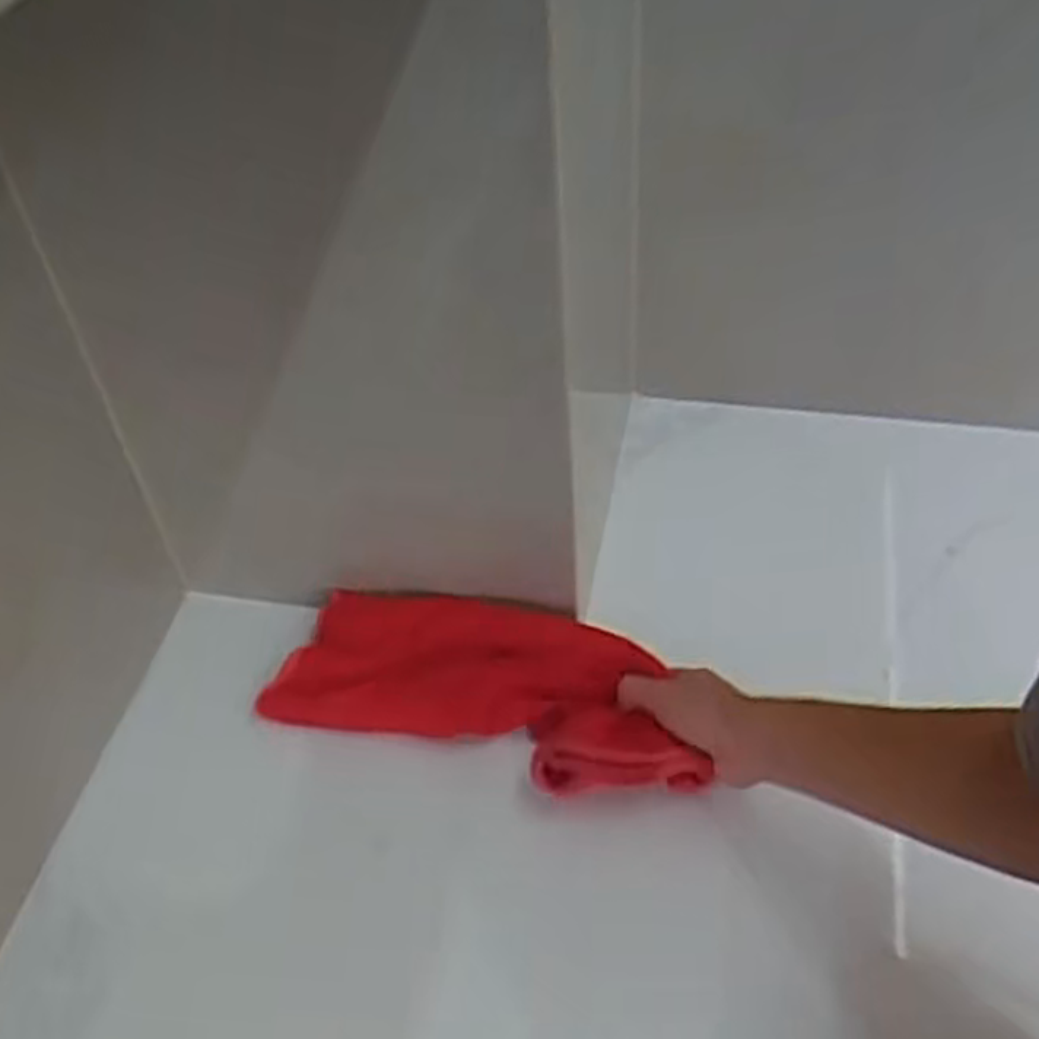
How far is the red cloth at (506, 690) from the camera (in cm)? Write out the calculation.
Endpoints: (283, 664), (714, 774)
Actual size ≈ 31.4 cm
Size in the image = √((714 - 283)² + (774 - 664)²) = 445 px
Focal length ≈ 1110 px
Distance from the camera = focal length × actual size / size in the image = 1110 × 31.4 / 445 = 78.3 cm
